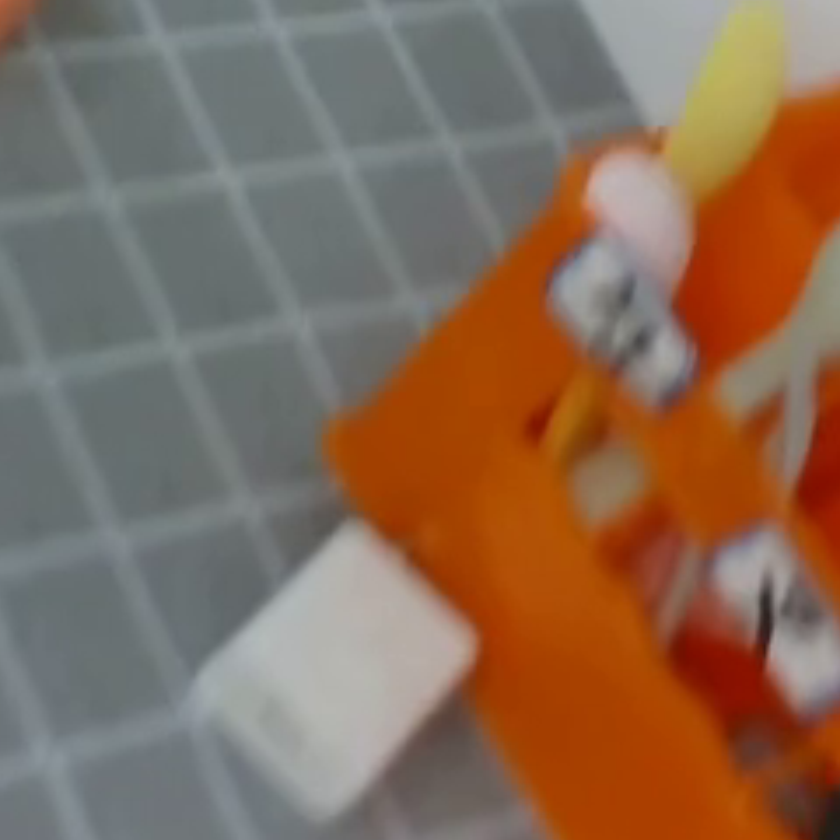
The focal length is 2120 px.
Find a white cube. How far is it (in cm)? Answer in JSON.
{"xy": [341, 670], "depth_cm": 50.3}
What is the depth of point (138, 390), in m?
0.554
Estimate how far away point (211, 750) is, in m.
0.511
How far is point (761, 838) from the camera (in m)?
0.474
